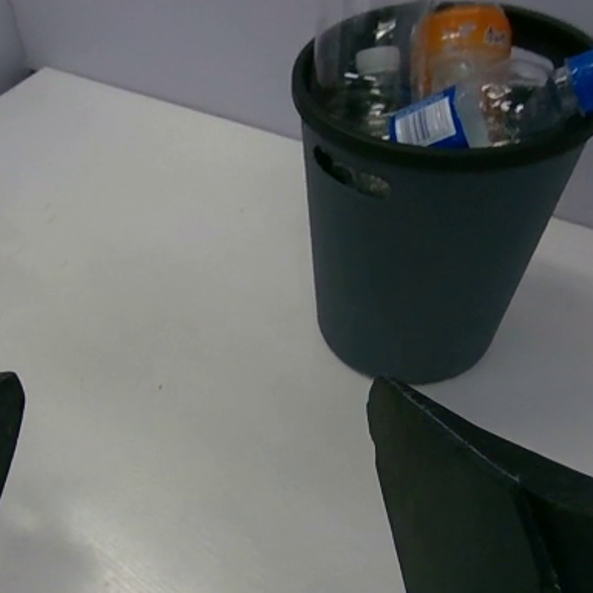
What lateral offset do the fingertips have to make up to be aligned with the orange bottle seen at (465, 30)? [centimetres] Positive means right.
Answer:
16.3
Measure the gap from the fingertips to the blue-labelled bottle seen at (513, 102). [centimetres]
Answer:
27.9
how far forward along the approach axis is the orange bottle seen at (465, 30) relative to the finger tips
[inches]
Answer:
11.9
